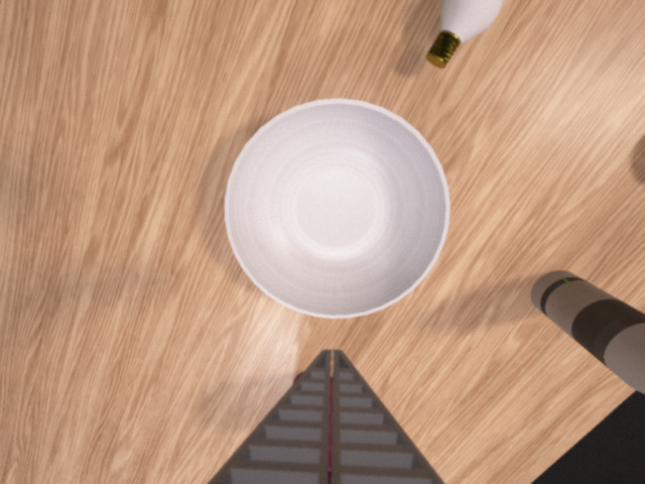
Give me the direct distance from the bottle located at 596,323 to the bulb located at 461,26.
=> Measured in 3D, the distance from the bottle located at 596,323 to the bulb located at 461,26 is 23.0 centimetres.
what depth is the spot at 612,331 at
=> Looking through the camera, the spot at 612,331 is about 20.7 centimetres away.
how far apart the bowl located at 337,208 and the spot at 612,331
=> Taking depth into account, the bowl located at 337,208 and the spot at 612,331 are 21.8 centimetres apart.
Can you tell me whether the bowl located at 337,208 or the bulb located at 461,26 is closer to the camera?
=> Checking the bowl located at 337,208 against the bulb located at 461,26, the one with less depth is the bulb.
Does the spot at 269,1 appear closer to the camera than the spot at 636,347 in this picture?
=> No.
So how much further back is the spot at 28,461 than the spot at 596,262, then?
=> Along the optical axis, the spot at 28,461 is offset behind the spot at 596,262 by 12.6 centimetres.
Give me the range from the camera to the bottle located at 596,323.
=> The range from the camera to the bottle located at 596,323 is 21.9 centimetres.
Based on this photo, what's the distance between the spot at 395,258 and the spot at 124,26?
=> From the spot at 395,258 to the spot at 124,26 it is 28.6 centimetres.
